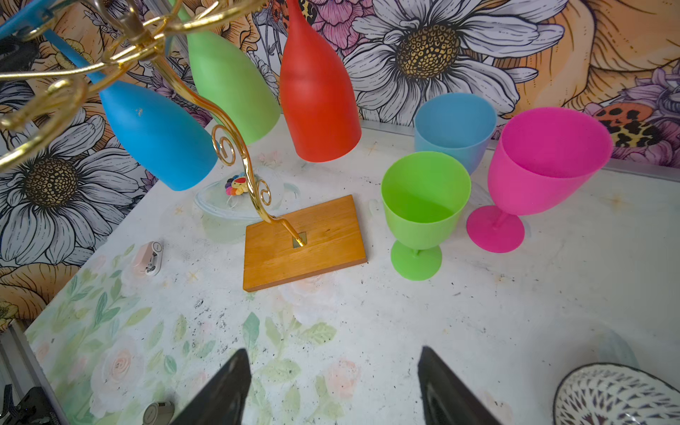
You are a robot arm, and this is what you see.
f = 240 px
### left/right + up/down from the gripper axis to the patterned bowl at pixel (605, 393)
Report lengths in metres.
Right by 0.273 m and down by 0.157 m

### What distance along the pointing axis separates the jaws from the patterned bowl? Report lengths in metres.
0.076 m

